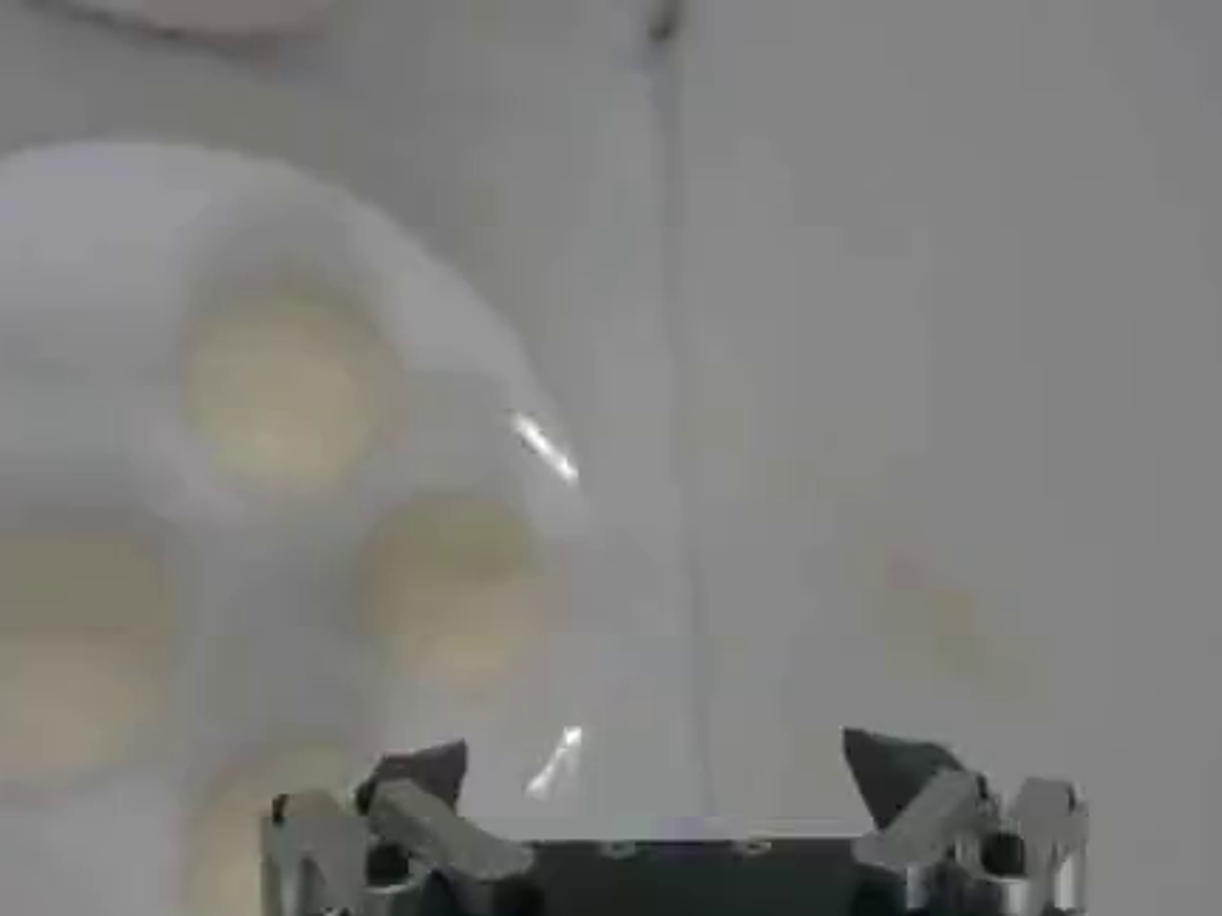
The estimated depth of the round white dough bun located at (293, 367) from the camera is 35.4 cm.
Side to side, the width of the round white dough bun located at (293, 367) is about 8.0 cm.
